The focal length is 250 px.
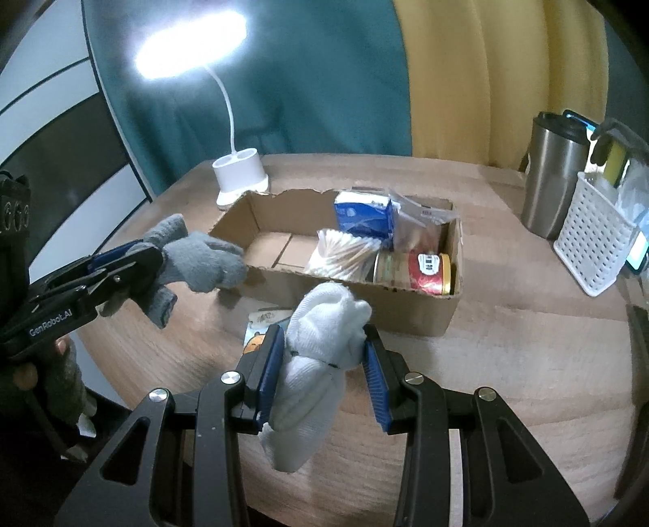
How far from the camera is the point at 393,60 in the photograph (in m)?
0.311

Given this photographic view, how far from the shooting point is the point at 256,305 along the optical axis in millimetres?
268

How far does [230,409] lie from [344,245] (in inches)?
8.27

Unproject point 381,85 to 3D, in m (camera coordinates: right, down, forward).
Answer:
(0.110, -0.331, 0.361)

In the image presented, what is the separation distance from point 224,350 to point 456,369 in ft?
0.725

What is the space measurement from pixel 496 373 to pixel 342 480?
15.3 centimetres

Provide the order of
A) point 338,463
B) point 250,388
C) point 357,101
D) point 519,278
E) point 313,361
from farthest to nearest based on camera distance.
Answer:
point 357,101 > point 519,278 > point 338,463 > point 313,361 > point 250,388

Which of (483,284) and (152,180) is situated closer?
(483,284)

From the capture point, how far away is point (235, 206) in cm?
30.1

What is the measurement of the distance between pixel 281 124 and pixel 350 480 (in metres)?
0.619

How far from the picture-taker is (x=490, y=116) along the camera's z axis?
1.042 feet

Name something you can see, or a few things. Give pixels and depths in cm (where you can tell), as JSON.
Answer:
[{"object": "small cartoon-printed packet", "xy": [260, 328]}, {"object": "cardboard box", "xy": [399, 309], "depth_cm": 18.4}]

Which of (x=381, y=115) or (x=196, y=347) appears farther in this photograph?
(x=381, y=115)

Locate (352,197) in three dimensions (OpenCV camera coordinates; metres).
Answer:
(0.031, -0.068, 0.238)

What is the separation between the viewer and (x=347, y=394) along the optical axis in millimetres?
185

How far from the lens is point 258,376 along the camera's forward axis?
0.250ft

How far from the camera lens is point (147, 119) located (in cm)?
49.6

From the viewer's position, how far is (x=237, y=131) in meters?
0.551
